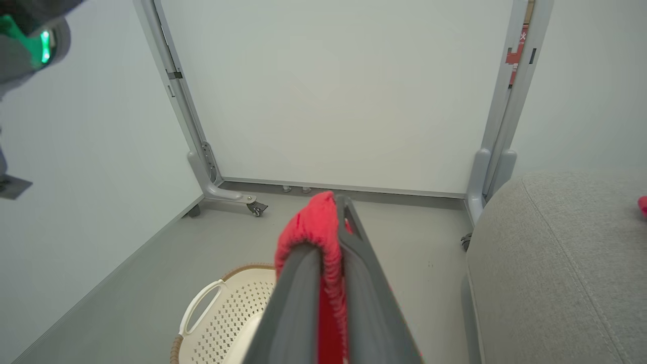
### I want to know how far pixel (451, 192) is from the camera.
Approximately 31.5 inches

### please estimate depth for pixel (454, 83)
Approximately 25.2 inches

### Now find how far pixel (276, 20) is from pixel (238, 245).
Approximately 26.9 inches

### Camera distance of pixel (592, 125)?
Approximately 23.4 inches

